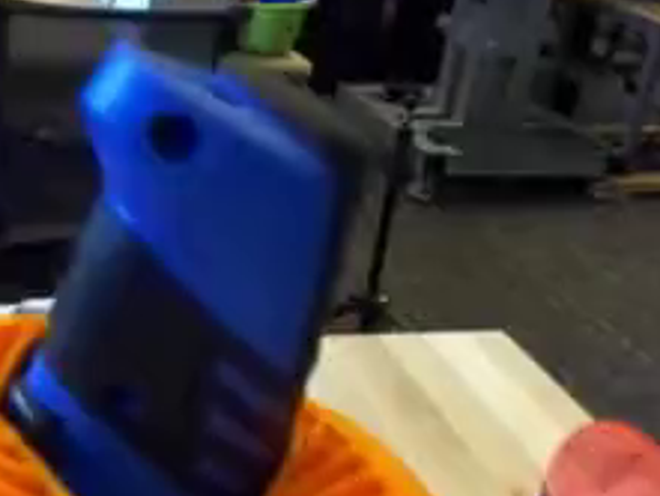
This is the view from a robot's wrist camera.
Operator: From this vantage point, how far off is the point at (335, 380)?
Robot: 93.2 cm
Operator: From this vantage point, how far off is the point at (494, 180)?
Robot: 456.3 cm
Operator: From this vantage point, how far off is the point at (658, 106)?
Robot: 504.2 cm
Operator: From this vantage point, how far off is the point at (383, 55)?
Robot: 493.9 cm
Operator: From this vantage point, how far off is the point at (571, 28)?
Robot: 491.3 cm
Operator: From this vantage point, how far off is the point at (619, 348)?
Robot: 337.0 cm
